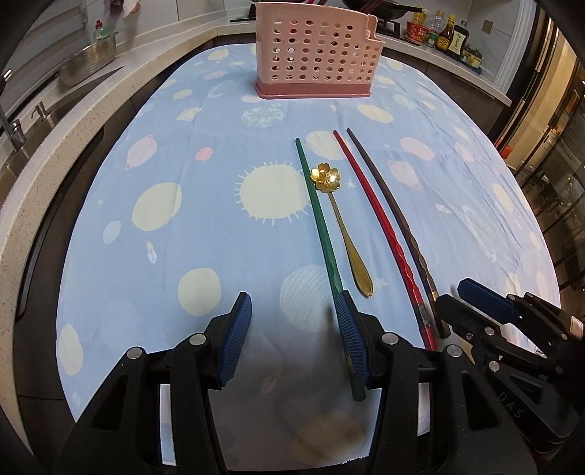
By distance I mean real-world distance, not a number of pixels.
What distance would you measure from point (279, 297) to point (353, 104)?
28.4 cm

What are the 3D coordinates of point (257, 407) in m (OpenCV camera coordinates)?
(-0.022, 0.105, 0.108)

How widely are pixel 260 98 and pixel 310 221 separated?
8.33 inches

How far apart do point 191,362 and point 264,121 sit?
9.84 inches

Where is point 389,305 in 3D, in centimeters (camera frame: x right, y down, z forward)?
(6.9, 4.9, 14.5)

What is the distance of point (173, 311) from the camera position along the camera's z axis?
0.438 feet

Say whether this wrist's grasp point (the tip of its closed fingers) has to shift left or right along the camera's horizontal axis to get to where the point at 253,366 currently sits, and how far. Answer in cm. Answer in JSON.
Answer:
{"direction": "left", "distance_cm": 2.4}

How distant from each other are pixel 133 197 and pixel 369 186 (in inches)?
8.88

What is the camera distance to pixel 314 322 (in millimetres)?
138

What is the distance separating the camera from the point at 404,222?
179 mm

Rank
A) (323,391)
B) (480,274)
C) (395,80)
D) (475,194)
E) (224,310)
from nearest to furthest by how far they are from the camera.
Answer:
(323,391), (224,310), (480,274), (475,194), (395,80)

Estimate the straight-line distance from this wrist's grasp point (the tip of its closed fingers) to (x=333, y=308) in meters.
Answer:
0.033

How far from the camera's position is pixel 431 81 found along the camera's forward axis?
43.6 cm

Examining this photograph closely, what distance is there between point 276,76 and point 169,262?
0.265m

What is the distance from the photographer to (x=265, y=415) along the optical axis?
0.346 ft

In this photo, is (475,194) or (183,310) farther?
(475,194)

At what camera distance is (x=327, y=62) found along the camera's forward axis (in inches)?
9.28

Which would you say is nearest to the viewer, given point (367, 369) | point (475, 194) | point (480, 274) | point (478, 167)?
point (367, 369)

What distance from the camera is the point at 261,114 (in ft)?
0.807

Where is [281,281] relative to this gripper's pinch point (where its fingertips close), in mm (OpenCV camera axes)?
(-7, -4, 20)

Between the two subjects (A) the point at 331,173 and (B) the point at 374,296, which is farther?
(A) the point at 331,173

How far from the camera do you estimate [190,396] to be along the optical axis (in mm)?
49

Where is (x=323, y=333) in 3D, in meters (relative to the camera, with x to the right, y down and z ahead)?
(0.020, 0.062, 0.135)

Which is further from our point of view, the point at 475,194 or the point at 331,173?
the point at 475,194

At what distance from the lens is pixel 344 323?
0.110m

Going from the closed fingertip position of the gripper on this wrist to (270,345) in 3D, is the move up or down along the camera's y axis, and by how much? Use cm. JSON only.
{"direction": "down", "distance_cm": 3.3}

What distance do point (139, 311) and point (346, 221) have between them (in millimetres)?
176
